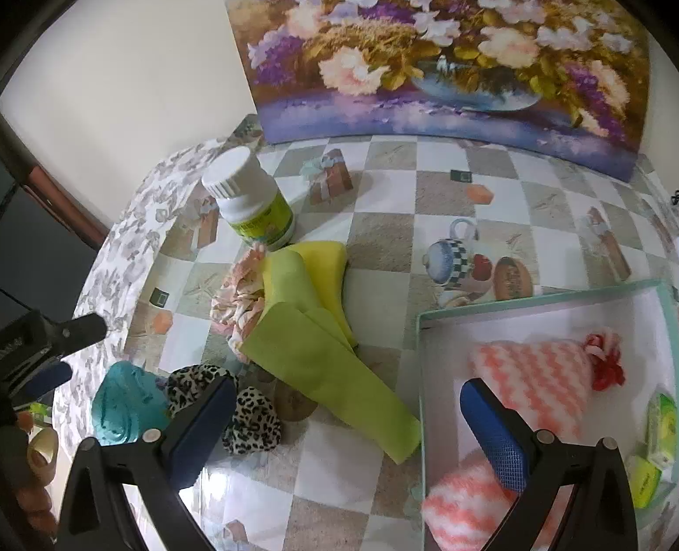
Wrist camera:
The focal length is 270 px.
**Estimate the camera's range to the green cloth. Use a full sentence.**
In camera coordinates, the green cloth has a depth of 17.7 cm.

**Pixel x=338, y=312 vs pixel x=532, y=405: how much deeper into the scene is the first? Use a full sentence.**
The depth gap between pixel x=532, y=405 and the farther pixel x=338, y=312 is 9.0 cm.

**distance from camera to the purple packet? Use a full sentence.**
I'd need a view that shows the purple packet, and this one doesn't.

